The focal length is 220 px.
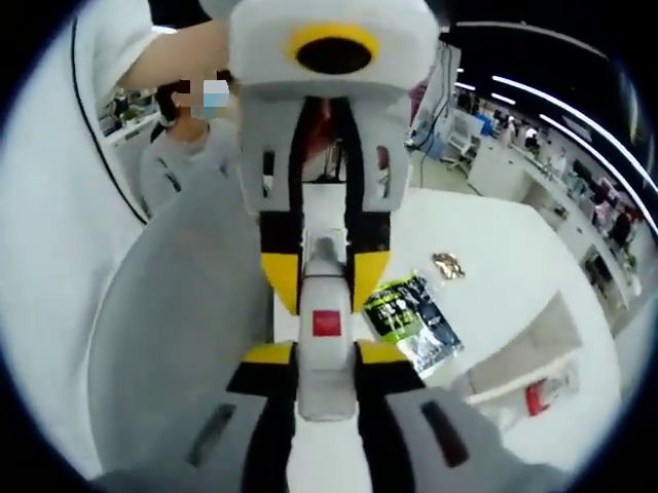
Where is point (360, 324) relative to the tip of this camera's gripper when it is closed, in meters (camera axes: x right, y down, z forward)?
(0.034, 0.052, 0.151)

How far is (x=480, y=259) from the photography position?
1.280 ft

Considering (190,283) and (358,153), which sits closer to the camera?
(358,153)

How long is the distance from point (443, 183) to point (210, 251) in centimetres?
274.8

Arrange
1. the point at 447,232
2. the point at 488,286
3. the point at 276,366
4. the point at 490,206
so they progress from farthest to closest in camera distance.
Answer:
the point at 490,206, the point at 447,232, the point at 488,286, the point at 276,366

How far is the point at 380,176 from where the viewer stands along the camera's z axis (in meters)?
0.10

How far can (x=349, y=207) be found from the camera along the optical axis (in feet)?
0.38

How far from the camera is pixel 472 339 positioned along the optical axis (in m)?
0.26

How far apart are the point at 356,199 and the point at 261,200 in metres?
0.05

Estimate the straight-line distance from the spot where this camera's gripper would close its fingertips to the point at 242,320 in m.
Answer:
0.17

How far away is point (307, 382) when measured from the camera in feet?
0.28

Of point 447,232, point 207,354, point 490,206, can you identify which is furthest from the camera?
point 490,206

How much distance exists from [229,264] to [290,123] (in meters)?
0.22

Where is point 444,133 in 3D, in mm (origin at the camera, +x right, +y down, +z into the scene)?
(1908, -1829, 2769)

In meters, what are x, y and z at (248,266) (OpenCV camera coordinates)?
(-0.115, 0.030, 0.300)

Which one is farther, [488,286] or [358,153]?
[488,286]

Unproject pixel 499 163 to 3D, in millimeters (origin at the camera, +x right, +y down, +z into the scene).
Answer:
(2077, -989, 1841)

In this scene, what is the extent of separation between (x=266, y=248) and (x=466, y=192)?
285.7 centimetres

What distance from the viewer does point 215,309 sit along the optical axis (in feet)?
0.72

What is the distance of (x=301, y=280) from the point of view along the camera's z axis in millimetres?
126

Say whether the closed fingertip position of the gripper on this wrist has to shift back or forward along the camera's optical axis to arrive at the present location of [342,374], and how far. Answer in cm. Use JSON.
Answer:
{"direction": "back", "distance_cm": 4.0}

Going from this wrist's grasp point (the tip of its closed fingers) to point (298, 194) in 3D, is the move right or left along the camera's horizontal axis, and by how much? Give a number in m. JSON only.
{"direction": "left", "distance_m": 0.026}

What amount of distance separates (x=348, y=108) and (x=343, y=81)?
0.077ft

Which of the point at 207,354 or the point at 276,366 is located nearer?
the point at 276,366

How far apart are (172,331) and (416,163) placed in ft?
10.31

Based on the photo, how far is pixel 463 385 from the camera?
193 mm

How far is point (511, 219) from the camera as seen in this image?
1.816 ft
